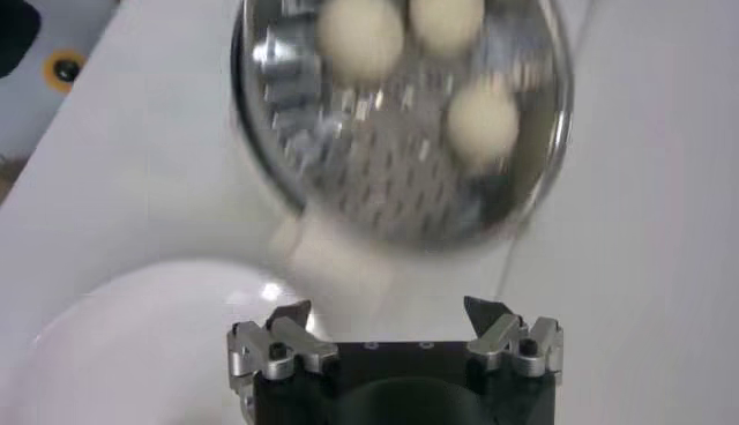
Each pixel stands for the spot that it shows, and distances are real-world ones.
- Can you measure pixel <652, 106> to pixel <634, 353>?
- 332 millimeters.
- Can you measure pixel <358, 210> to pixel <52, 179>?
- 300 millimeters.
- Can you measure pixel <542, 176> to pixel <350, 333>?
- 297 millimeters.
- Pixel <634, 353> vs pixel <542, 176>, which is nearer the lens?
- Pixel <542, 176>.
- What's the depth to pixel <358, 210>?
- 341 millimeters.
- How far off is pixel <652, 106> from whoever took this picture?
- 513 millimeters.
